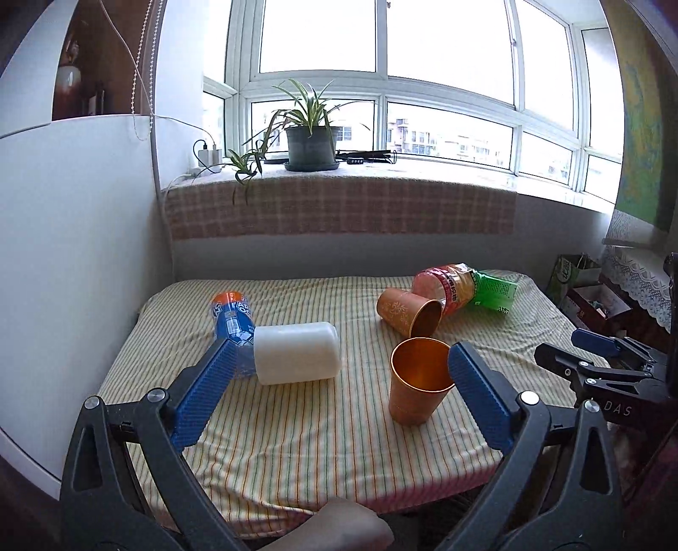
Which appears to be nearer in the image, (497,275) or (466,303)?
(466,303)

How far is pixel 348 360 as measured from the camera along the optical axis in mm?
334

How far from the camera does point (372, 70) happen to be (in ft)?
3.258

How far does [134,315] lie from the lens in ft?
1.400

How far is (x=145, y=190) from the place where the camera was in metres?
0.456

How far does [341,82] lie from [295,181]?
846mm

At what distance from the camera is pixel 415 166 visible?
81.0 centimetres

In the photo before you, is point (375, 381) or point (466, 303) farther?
point (466, 303)

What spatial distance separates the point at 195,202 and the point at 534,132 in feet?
5.988

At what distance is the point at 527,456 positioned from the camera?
41 mm

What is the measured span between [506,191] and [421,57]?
99.2 cm

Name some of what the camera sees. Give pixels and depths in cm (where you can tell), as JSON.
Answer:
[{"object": "white container", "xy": [295, 353], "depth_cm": 26.8}, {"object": "wall", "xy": [84, 254]}, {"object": "blue bottle", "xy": [232, 316], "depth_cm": 31.7}, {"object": "orange metal cup", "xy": [412, 383]}]

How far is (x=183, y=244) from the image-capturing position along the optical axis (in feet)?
1.859

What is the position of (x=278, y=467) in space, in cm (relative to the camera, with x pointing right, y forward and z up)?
(-6.1, 19.7, -19.3)

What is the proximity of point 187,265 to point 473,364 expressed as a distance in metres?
0.670

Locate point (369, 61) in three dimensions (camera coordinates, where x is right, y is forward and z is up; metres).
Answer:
(0.142, 0.971, 1.019)

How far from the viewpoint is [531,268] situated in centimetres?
68.9

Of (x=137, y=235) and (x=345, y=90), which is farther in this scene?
(x=345, y=90)
